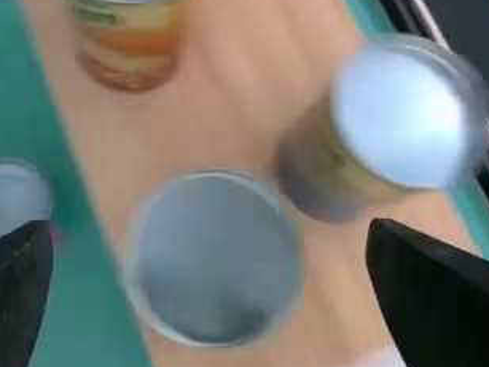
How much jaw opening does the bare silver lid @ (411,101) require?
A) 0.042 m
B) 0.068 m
B

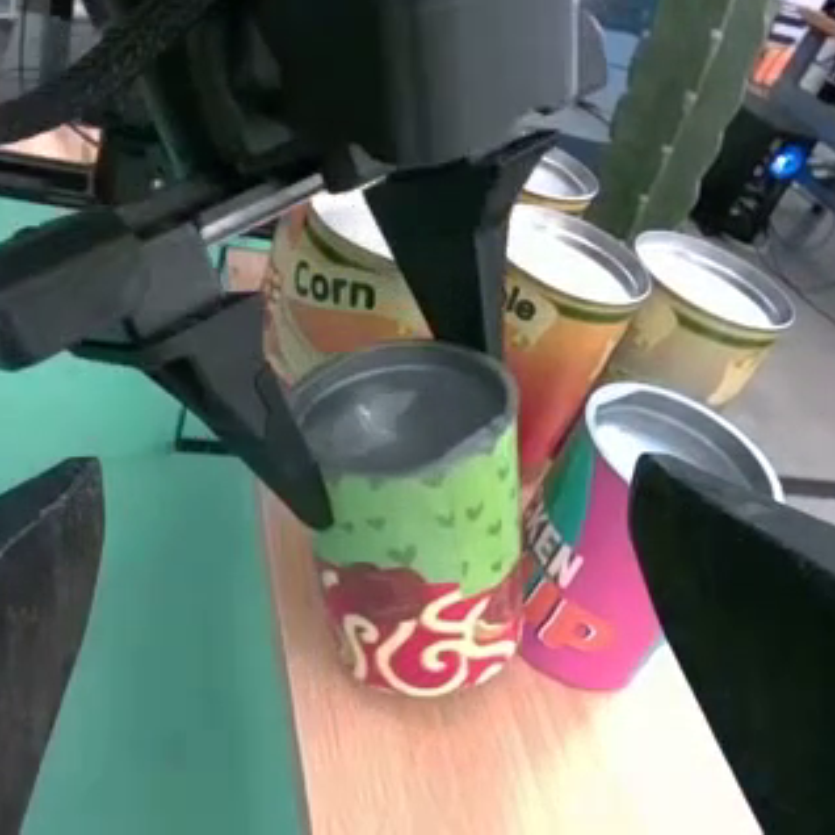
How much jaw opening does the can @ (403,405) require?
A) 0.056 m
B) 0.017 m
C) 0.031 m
A

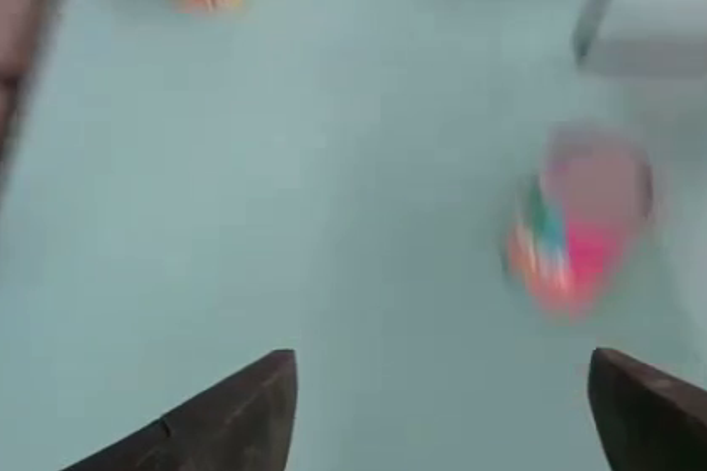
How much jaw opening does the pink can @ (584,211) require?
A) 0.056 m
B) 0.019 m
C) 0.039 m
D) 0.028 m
A

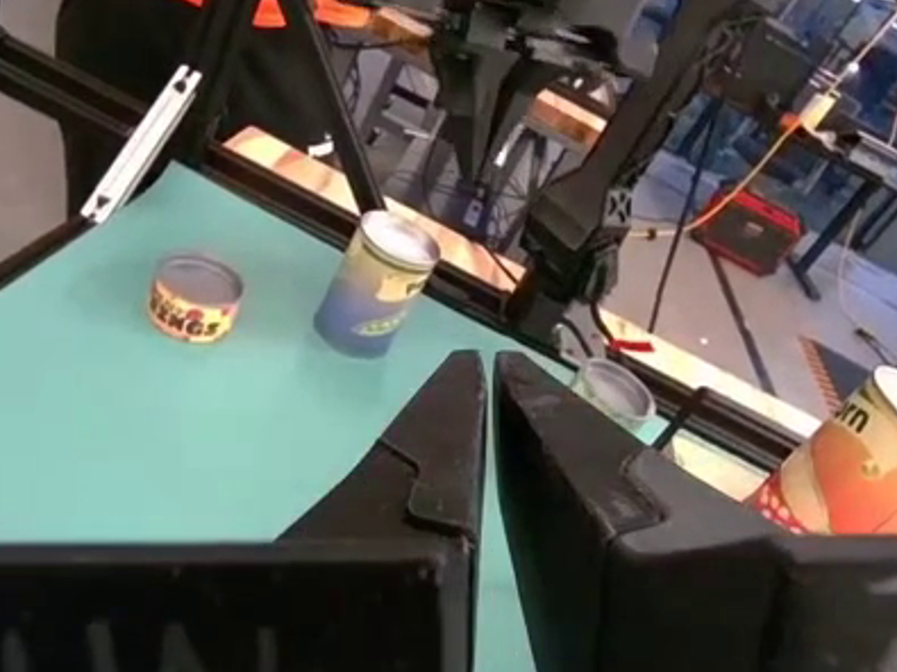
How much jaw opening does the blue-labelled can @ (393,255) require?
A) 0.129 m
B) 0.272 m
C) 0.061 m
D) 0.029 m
C

